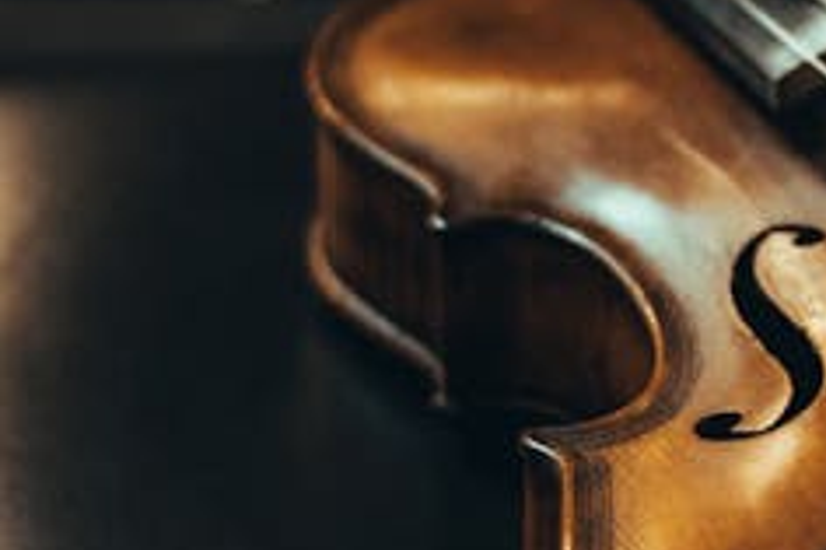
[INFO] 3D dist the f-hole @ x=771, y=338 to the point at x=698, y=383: 0.020 m.
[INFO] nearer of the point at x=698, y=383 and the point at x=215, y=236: The point at x=698, y=383.
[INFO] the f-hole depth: 0.690 m.
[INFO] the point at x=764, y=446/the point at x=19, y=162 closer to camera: The point at x=764, y=446.
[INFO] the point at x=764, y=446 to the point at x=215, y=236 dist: 0.228 m.
